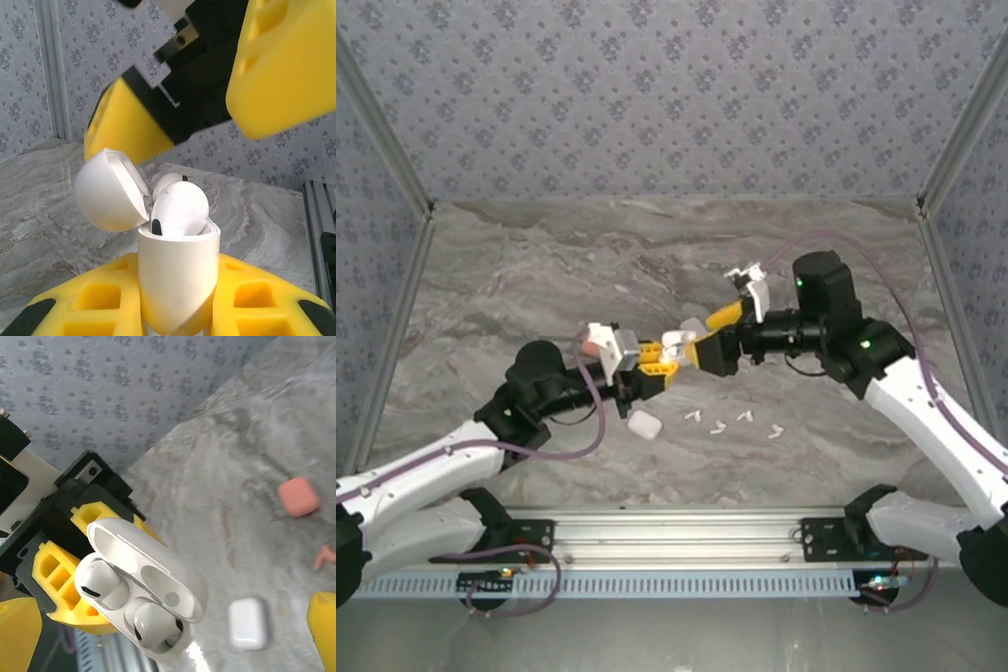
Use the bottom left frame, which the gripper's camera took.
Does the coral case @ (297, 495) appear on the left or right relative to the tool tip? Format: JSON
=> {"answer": "right"}
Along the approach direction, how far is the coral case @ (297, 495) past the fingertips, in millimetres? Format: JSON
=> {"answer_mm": 281}
